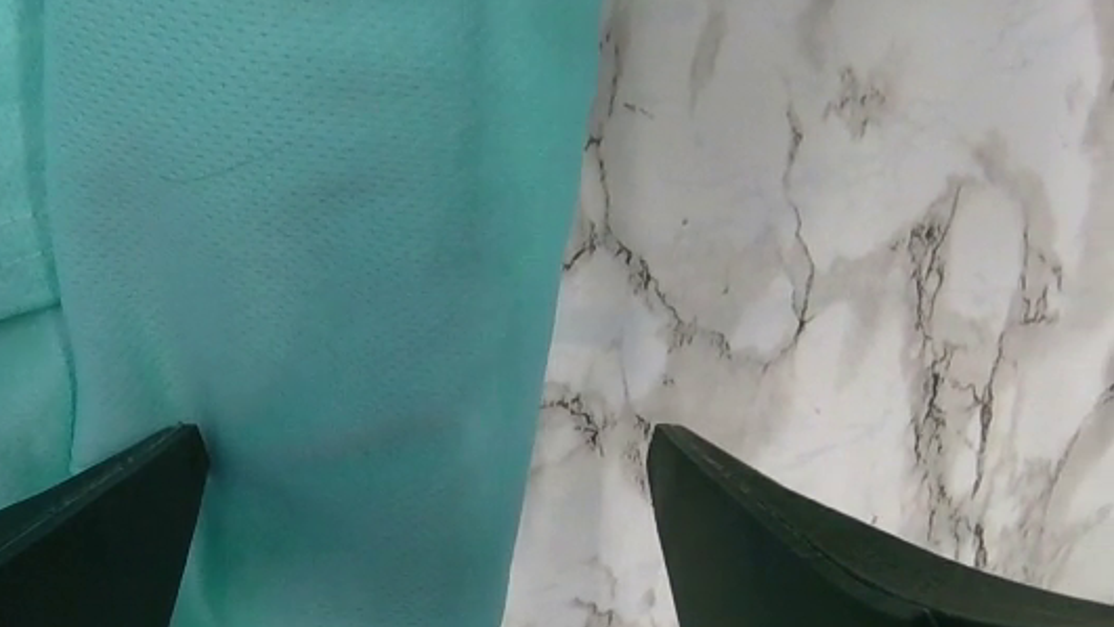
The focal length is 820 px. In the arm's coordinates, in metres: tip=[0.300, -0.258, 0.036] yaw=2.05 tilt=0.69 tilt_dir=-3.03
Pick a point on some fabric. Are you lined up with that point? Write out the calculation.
Fabric: pixel (217, 101)
Spot straight below the gripper: (417, 444)
Offset right in the image ≈ -0.031 m
Offset up in the image ≈ 0.059 m
Image right, in the arm's axes = (cos(yaw), sin(yaw)) = (cos(2.05), sin(2.05)) = (-0.461, 0.887)
Image up, in the arm's axes = (-sin(yaw), cos(yaw)) = (-0.887, -0.461)
Move = offset right × image right + offset up × image up = -0.031 × (-0.461, 0.887) + 0.059 × (-0.887, -0.461) = (-0.038, -0.055) m
Target = tip + move = (0.300, -0.258) + (-0.038, -0.055) = (0.262, -0.313) m
Length of the move = √((-0.038)² + (-0.055)²) = 0.067 m
Lined up (within 0.02 m)? 0.067 ≥ 0.02, so no
